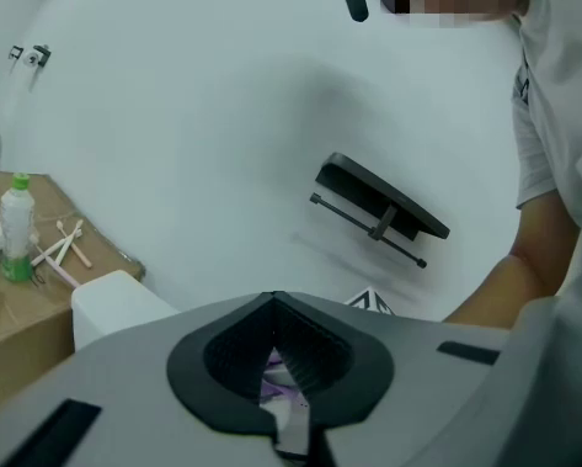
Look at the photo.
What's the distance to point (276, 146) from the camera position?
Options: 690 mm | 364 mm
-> 364 mm
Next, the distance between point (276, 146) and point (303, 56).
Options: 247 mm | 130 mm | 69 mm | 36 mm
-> 247 mm
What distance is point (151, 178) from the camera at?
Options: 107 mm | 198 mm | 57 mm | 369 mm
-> 369 mm
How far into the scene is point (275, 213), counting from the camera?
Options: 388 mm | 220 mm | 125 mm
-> 388 mm
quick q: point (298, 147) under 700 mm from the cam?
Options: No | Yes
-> Yes
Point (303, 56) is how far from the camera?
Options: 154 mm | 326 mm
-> 326 mm
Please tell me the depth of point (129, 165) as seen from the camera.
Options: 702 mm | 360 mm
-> 360 mm
